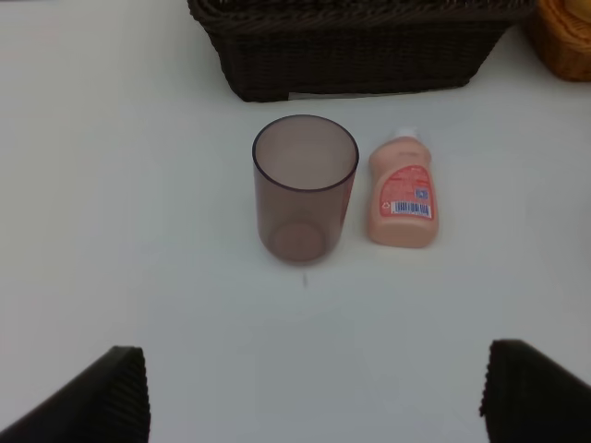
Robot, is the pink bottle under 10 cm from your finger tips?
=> nope
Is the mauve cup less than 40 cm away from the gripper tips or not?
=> yep
